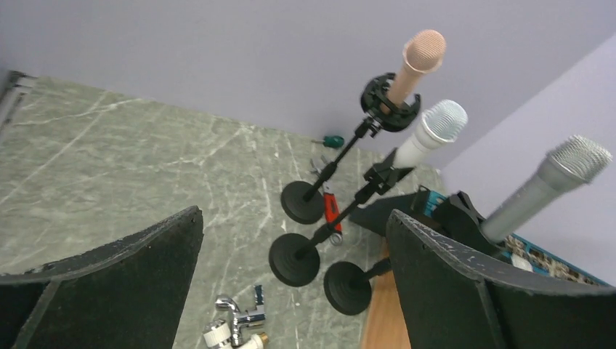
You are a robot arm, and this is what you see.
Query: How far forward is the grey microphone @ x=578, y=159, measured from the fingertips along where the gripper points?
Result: 5.3 inches
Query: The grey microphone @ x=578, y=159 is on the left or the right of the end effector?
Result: right
